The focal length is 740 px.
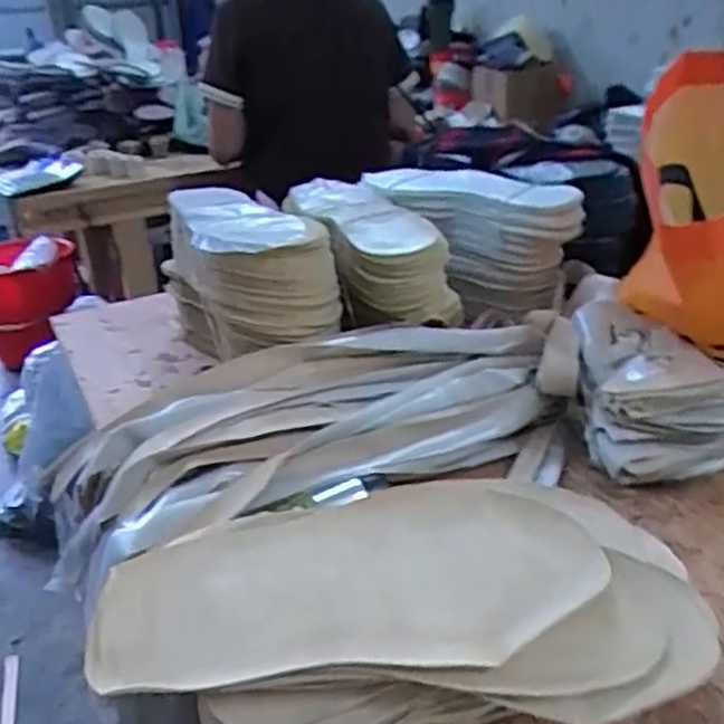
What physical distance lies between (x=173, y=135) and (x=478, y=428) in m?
1.69

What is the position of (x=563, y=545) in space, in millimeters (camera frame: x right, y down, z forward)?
(101, 92, 368)

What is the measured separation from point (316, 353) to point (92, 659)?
0.33 m

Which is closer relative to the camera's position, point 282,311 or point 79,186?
point 282,311

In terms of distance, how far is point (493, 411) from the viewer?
577 millimetres

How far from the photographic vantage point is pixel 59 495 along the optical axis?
61.5 centimetres

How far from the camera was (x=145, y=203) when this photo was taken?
158.8cm

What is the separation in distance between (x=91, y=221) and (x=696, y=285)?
140.1 cm

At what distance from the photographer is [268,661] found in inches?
12.90

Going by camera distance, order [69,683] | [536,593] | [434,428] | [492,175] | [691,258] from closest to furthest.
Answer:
[536,593] → [691,258] → [434,428] → [492,175] → [69,683]

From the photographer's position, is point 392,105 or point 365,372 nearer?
point 365,372

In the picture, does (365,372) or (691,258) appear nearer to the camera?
(691,258)

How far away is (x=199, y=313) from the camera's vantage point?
75.5 cm

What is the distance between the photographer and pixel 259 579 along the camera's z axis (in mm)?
361

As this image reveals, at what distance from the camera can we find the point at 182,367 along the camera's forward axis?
29.82 inches

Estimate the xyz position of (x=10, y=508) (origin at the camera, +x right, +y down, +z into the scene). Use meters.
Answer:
(-0.776, 0.325, 1.624)

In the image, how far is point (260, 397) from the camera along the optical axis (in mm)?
580

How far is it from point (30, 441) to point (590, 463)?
5.052 feet

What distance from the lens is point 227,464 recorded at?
0.52m

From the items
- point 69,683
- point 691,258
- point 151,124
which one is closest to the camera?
point 691,258

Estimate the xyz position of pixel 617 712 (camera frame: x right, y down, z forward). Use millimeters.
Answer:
(108, 148, 310)

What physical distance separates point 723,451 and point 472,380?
0.19 m

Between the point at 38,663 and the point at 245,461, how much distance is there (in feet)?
3.43
